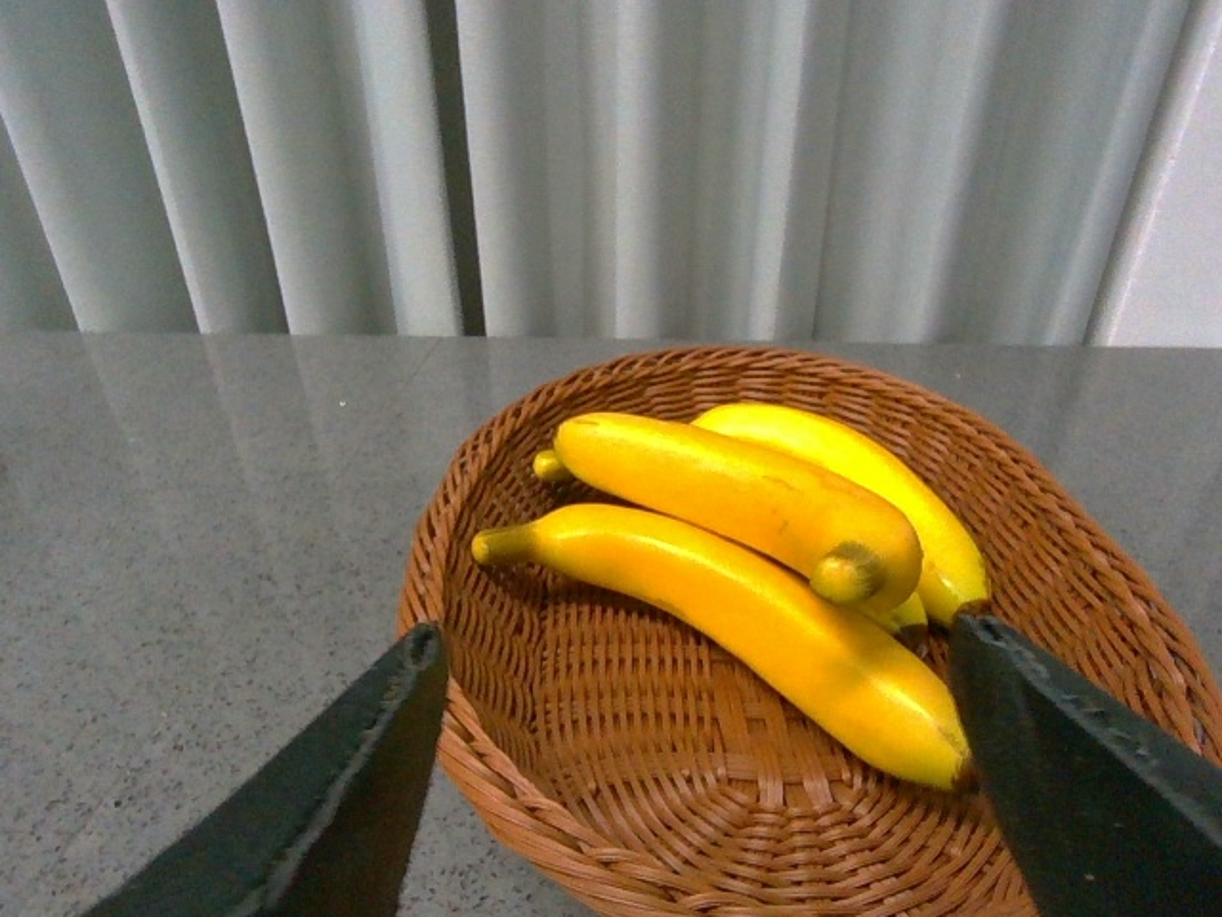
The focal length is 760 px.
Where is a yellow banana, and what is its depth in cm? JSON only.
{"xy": [745, 491], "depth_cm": 29.9}
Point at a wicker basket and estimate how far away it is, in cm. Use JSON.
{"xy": [613, 746], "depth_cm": 26.5}
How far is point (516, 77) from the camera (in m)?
0.567
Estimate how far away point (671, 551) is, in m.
0.302
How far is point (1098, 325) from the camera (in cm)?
63.8
